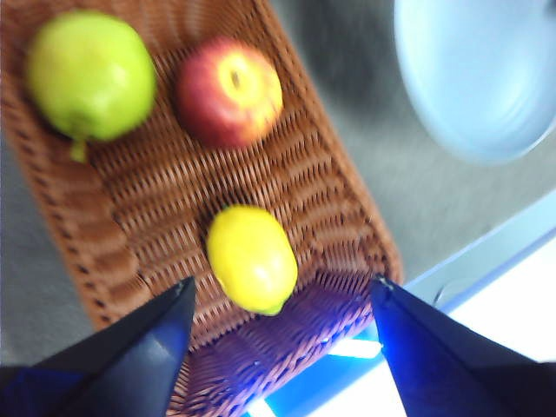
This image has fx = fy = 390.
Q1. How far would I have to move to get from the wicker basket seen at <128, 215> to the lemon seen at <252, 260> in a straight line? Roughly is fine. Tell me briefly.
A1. Around 10 centimeters, point to point.

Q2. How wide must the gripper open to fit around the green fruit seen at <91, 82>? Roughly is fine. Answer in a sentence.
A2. It's about 8 centimeters across.

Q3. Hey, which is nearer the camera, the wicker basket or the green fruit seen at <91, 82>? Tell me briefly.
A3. Closer: the green fruit

